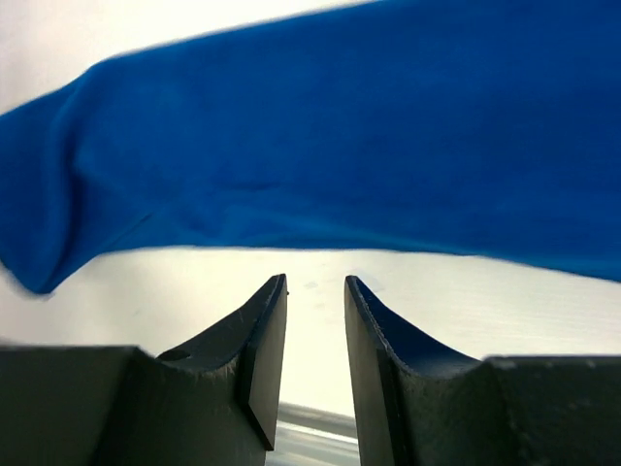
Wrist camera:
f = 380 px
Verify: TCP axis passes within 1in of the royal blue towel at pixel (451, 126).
No.

